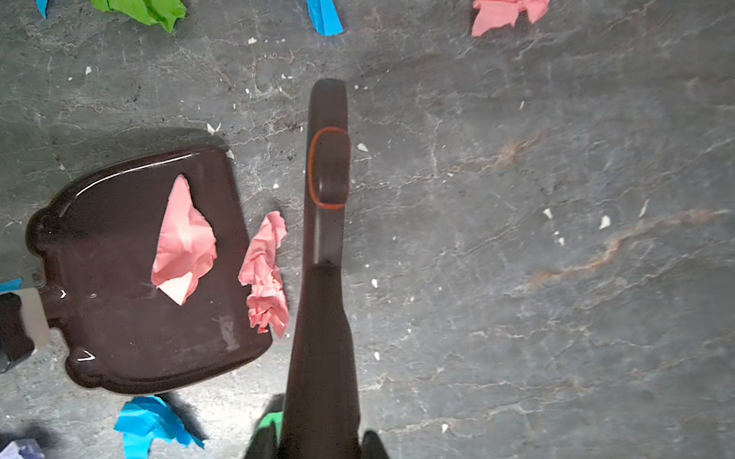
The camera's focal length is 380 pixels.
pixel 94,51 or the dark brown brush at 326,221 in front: The dark brown brush at 326,221
